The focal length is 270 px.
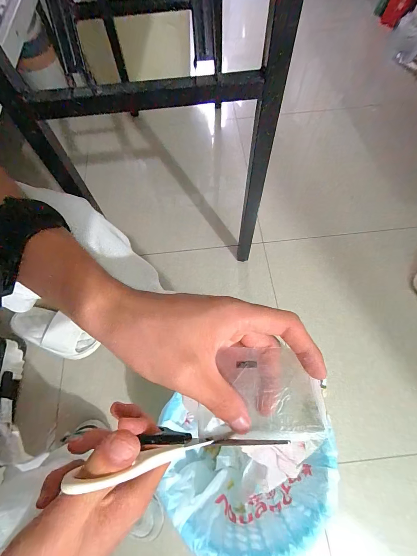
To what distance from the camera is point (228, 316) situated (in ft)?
0.552

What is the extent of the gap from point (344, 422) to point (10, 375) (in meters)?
0.818

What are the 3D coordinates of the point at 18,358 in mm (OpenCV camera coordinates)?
(-490, 207, 696)

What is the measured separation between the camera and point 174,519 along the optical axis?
15.30 inches

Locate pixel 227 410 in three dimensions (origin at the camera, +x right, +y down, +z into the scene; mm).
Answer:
(12, 82, 168)

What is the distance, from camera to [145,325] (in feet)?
0.522

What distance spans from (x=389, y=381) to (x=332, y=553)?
39.6cm

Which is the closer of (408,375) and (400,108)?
(408,375)

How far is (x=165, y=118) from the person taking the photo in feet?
3.483

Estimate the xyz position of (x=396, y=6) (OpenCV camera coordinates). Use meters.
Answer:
(0.915, -1.321, 1.309)

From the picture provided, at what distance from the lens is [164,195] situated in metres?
1.030

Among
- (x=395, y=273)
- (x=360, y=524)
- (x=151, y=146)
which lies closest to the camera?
(x=360, y=524)

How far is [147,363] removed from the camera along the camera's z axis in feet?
0.519

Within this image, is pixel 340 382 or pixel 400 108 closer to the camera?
pixel 340 382

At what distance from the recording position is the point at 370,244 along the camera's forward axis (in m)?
0.847

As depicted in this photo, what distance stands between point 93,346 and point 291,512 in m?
0.559

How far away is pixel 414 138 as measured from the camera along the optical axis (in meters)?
1.200

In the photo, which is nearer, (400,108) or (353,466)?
(353,466)

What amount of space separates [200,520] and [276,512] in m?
0.136

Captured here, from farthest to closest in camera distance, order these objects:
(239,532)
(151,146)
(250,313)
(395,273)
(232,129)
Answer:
(232,129) > (151,146) > (395,273) > (239,532) > (250,313)

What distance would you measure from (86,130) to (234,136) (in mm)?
618

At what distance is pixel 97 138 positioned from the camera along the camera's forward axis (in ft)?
3.399

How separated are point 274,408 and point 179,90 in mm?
391
